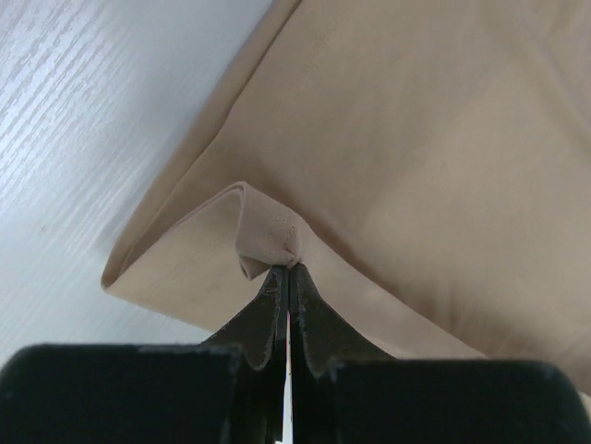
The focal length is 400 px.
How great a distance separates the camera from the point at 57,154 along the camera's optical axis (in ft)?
0.54

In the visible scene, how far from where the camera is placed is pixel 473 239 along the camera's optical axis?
0.27 meters

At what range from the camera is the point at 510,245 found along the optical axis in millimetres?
284

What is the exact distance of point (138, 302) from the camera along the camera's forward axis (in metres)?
0.20

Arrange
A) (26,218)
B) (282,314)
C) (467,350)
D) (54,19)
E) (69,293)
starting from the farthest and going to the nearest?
1. (467,350)
2. (69,293)
3. (26,218)
4. (54,19)
5. (282,314)

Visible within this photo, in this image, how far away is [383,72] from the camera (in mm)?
198

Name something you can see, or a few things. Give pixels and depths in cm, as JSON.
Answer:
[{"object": "tan cloth", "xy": [268, 251], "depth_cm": 15.1}]

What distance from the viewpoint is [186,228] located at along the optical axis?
0.624 feet

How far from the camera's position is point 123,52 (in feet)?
0.52

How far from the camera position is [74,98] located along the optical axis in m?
0.16

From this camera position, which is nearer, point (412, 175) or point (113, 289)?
point (113, 289)

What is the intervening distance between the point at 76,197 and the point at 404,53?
16.8 cm

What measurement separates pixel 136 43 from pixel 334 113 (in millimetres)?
93

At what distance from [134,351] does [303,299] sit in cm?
7.4

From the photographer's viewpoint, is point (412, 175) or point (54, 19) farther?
point (412, 175)

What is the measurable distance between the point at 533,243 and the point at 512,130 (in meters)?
0.10

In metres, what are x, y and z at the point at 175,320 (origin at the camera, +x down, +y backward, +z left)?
(0.054, -0.217, 0.065)

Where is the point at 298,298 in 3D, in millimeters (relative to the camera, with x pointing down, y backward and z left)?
(20, -107, -1)
